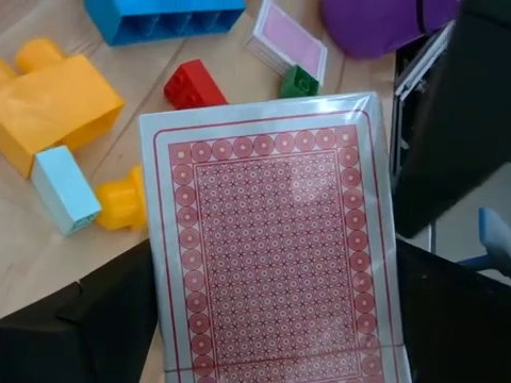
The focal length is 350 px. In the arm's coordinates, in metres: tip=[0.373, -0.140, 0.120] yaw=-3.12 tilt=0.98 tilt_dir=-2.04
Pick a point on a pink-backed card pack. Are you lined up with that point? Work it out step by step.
Pink-backed card pack: at (267, 176)
Spot straight below the gripper: (276, 254)
Error right in the picture ≈ -0.015 m
Error up in the picture ≈ 0.016 m
Picture right, in the arm's axes = (cos(yaw), sin(yaw)) = (cos(-3.12), sin(-3.12)) = (-1.000, -0.022)
Picture up, in the arm's axes = (-sin(yaw), cos(yaw)) = (0.022, -1.000)
Move = error right × picture right + error up × picture up = -0.015 × (-1.000, -0.022) + 0.016 × (0.022, -1.000) = (0.015, -0.016) m
Target = tip + move = (0.373, -0.140) + (0.015, -0.016) = (0.388, -0.156) m
Distance to move = √(0.015² + (-0.016)²) = 0.022 m
Lined up (within 0.02 m)? 0.022 ≥ 0.02, so no
